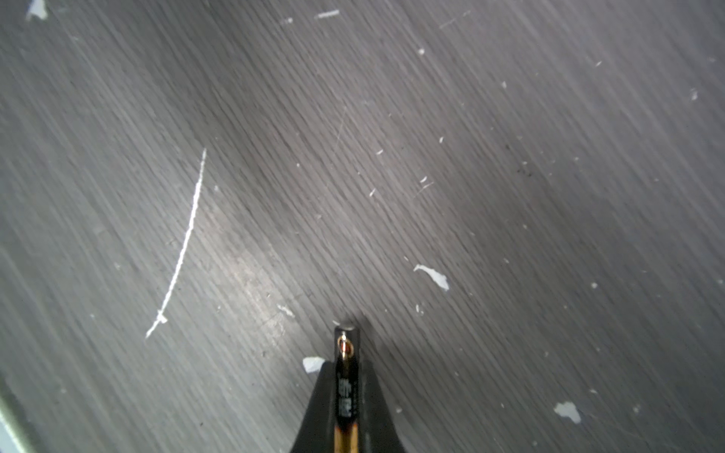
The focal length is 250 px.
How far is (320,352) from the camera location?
0.352 feet

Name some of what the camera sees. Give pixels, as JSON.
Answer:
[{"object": "white thread", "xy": [184, 242]}]

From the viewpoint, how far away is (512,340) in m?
0.105

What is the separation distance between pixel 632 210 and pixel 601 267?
0.025 meters

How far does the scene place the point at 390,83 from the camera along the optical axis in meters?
0.107

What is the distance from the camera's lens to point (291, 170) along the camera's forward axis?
108 millimetres

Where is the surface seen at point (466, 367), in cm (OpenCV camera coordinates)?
(5.0, 5.4, 10.5)

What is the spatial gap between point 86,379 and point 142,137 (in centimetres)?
10.2

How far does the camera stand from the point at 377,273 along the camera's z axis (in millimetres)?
107

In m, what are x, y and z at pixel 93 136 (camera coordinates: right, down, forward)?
(-0.110, -0.038, 0.111)

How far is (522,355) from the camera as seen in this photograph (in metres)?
0.105

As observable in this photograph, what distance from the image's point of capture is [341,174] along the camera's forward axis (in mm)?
107

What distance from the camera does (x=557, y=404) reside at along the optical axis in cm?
10.4

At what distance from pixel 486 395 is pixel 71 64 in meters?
0.223

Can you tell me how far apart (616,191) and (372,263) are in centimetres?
10.4
